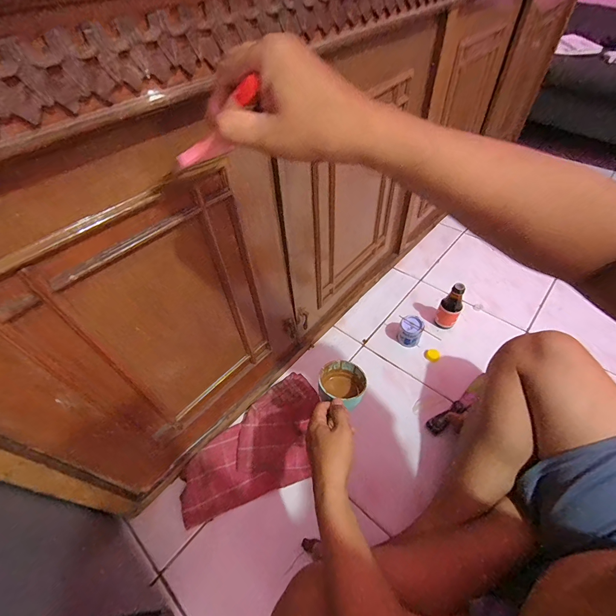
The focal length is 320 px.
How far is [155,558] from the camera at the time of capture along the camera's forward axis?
1.860 feet

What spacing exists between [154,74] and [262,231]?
253mm

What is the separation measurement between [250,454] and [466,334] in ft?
1.995

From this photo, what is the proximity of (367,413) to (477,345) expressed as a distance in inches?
13.76

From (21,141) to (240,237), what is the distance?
26.4 cm

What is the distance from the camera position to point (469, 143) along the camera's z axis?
0.240 m

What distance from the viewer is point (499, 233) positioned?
27.8 centimetres

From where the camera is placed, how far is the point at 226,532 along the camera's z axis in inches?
23.25

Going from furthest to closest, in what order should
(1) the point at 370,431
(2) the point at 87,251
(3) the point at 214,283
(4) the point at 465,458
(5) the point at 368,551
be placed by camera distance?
(1) the point at 370,431
(4) the point at 465,458
(3) the point at 214,283
(5) the point at 368,551
(2) the point at 87,251

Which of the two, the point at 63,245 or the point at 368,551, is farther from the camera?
the point at 368,551

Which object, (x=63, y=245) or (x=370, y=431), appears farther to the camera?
(x=370, y=431)

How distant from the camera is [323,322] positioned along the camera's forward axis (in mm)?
855

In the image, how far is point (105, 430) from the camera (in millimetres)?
463

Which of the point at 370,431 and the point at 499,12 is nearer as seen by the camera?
the point at 370,431

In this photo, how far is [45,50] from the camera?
222 mm

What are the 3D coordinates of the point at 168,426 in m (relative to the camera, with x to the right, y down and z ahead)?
(-0.247, 0.210, 0.566)

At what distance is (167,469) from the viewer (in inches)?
24.37

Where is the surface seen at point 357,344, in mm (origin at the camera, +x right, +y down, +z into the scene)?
(129, 95, 829)

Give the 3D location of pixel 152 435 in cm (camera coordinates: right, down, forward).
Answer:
(-26.9, 22.0, 55.0)

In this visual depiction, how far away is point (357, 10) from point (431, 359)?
0.668 m

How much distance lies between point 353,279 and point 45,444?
2.403ft

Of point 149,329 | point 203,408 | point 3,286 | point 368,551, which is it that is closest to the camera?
point 3,286

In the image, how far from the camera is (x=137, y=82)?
0.896ft
